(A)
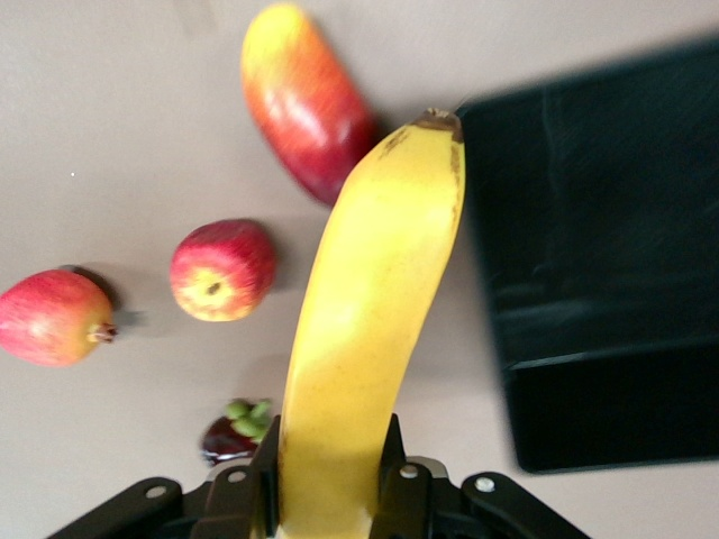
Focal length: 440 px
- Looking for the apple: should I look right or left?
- Left
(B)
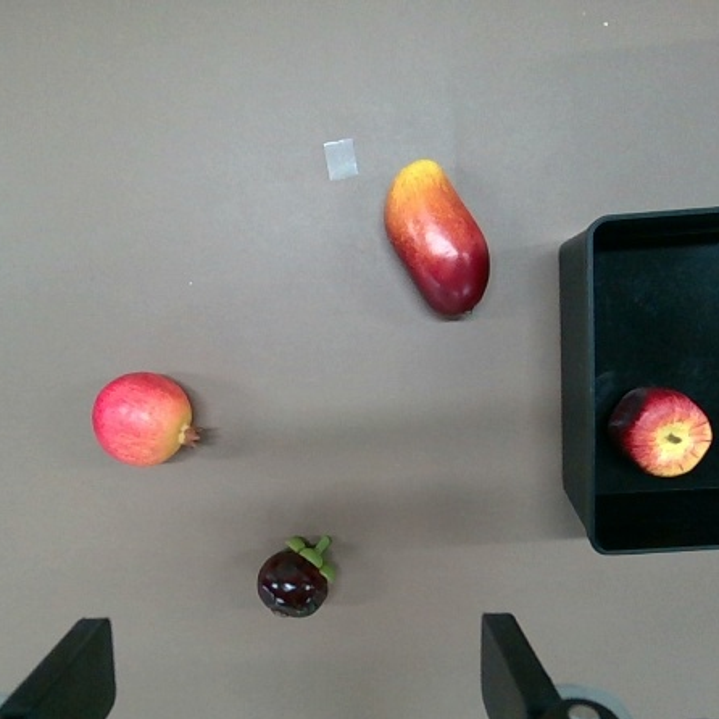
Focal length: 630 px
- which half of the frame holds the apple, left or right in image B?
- Right
